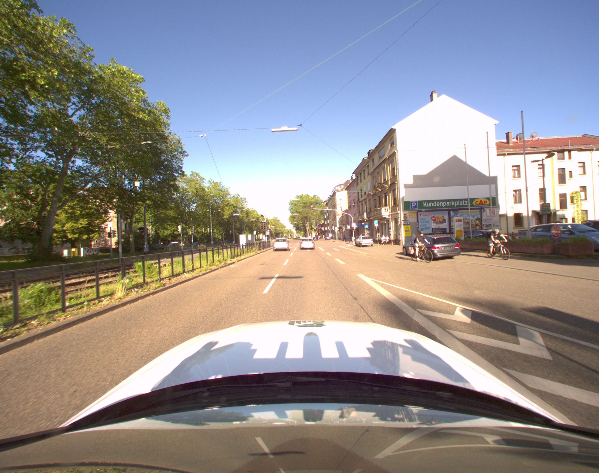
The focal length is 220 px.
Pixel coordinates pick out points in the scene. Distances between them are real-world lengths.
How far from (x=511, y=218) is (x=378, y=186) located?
18963 millimetres

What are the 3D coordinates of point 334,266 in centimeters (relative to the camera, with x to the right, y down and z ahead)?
(157, 155, 1124)

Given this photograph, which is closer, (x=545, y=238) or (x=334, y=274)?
(x=334, y=274)

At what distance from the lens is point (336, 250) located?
75.9ft

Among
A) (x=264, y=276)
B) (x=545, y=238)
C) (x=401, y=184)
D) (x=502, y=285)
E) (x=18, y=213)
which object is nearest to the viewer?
(x=502, y=285)

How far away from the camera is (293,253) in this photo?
19.9m

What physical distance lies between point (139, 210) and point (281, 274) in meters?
37.6

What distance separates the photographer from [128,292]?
5738mm

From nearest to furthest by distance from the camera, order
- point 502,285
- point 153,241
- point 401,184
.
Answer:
point 502,285 → point 401,184 → point 153,241

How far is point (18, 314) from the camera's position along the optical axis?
4.15m

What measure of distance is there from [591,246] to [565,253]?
3.26 ft

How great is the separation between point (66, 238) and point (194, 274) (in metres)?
48.8

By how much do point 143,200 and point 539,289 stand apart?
3592cm

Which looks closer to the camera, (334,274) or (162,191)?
(334,274)

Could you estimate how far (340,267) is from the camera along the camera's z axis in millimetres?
10823

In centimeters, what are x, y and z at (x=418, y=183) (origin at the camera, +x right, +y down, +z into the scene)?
(1355, -602, 2646)

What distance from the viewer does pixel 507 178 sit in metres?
31.8

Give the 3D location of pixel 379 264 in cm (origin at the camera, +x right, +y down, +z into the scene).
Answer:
(409, 154, 1205)

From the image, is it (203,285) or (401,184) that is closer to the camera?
(203,285)

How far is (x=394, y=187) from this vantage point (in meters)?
28.2

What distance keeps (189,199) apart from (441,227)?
4831 centimetres

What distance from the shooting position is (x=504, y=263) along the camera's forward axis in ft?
35.4

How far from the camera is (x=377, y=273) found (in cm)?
918
